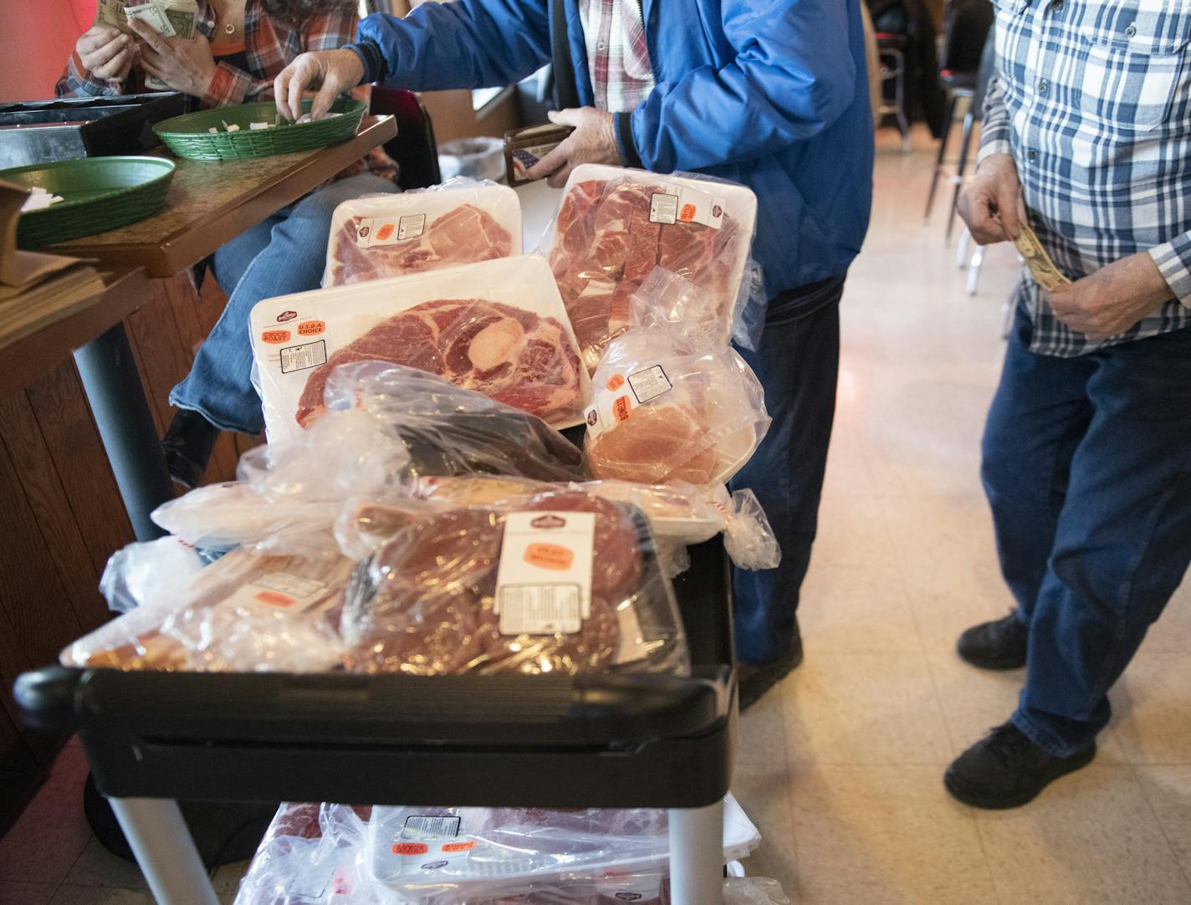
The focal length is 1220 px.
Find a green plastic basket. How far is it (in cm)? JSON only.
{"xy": [255, 140], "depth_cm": 145.0}
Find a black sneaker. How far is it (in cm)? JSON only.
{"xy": [1008, 769], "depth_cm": 177.5}
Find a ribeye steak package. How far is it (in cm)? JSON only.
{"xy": [427, 336], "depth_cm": 122.5}
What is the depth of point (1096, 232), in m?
1.534
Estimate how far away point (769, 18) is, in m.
1.355
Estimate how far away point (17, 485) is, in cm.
183.9
